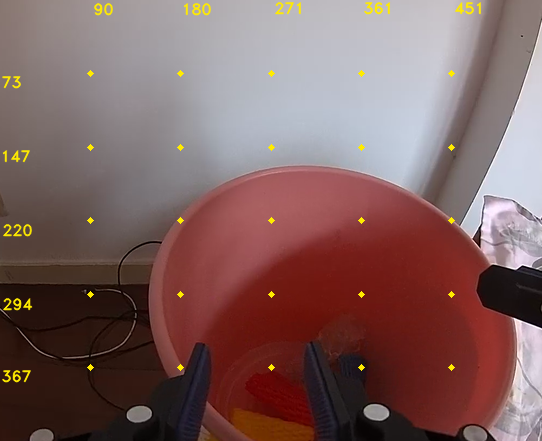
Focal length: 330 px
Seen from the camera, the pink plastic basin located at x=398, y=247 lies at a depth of 10.3in.
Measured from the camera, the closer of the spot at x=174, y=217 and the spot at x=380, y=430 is the spot at x=380, y=430.
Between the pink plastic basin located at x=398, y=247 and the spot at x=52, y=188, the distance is 25.5in.
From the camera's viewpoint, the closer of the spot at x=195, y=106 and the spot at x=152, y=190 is the spot at x=195, y=106.
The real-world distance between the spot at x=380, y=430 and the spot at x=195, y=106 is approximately 21.7in.
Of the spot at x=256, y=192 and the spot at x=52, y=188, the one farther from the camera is the spot at x=52, y=188.
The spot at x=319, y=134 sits 23.4in from the camera.
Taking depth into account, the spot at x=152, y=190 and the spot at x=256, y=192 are 17.5in apart.
